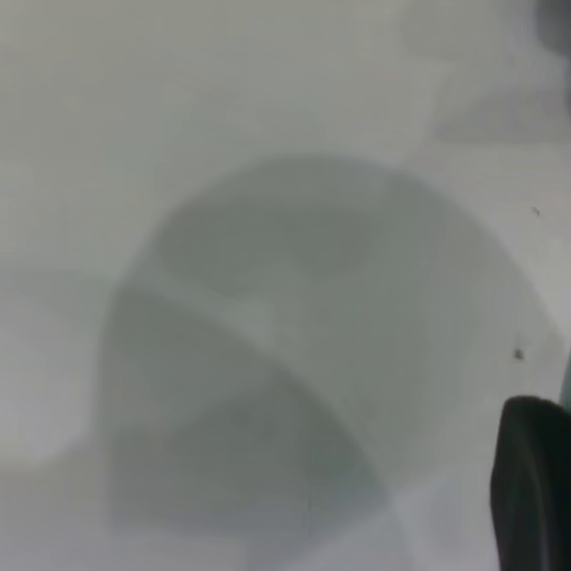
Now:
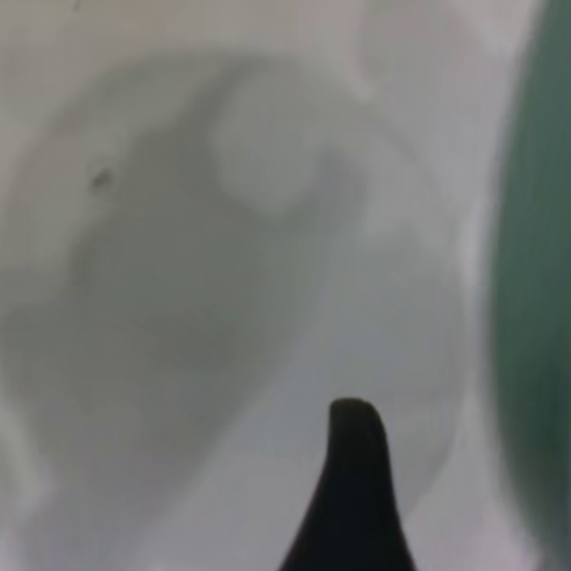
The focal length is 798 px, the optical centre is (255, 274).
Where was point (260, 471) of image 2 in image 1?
out of view
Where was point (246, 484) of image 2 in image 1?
out of view
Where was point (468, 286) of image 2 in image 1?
out of view
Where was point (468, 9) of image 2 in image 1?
out of view
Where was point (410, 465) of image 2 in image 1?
out of view
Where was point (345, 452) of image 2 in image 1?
on the gripper
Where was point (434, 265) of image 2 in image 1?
out of view
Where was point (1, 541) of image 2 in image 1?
out of view
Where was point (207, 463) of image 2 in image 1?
out of view
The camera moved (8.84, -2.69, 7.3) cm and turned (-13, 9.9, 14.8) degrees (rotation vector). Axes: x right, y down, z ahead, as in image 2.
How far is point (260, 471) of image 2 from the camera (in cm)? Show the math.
In image 1: out of view, so can't triangulate
Depth by eye ≈ 26.7 cm
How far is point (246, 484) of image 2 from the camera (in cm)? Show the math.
In image 1: out of view, so can't triangulate
Depth by eye ≈ 26.3 cm
